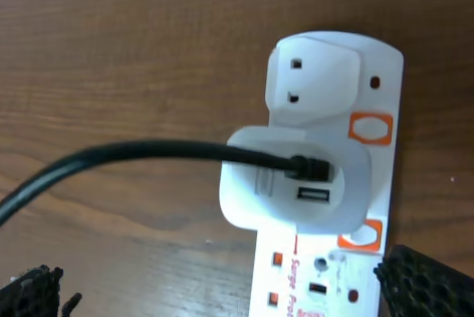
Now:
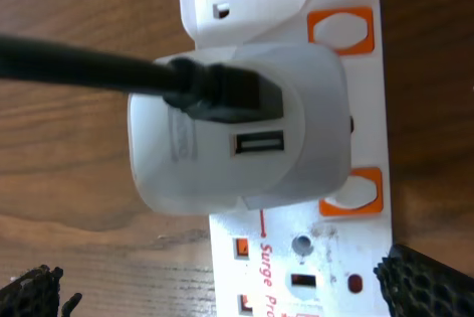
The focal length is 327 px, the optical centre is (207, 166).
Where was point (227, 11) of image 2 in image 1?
[297, 97]
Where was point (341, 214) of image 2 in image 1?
[351, 248]
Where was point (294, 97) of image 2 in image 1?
[340, 172]
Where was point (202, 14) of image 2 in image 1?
[279, 96]
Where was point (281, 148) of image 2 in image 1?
[327, 200]
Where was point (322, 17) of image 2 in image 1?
[360, 117]
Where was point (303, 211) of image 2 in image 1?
[326, 241]
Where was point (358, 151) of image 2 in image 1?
[370, 209]
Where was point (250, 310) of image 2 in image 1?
[275, 304]
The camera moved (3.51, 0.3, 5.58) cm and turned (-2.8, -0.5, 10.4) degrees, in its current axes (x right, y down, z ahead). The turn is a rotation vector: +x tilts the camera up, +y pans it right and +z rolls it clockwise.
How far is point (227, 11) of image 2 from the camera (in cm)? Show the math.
Same point in image 1: (297, 97)
Lens distortion: small
Without the rotation = (297, 97) rotated by (2.8, 0.5, -10.4) degrees = (286, 64)
Shift in x = 286 − 227 = 59 px
Pixels from centre = 286 − 207 = 79 px
Depth = (focal length × move right − pixels from centre × move ahead) ÷ shift = (327 × 3.51 − 79 × 5.58) ÷ 59 = (1147.77 − 440.82) ÷ 59 = 706.95 ÷ 59 = 12.0 cm
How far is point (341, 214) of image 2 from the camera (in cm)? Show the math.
Same point in image 1: (351, 248)
Lens distortion: small
Without the rotation = (351, 248) rotated by (2.8, 0.5, -10.4) degrees = (364, 204)
Shift in x = 364 − 341 = 23 px
Pixels from centre = 364 − 207 = 157 px
Depth = (focal length × move right − pixels from centre × move ahead) ÷ shift = (327 × 3.51 − 157 × 5.58) ÷ 23 = (1147.77 − 876.06) ÷ 23 = 271.71 ÷ 23 = 11.8 cm
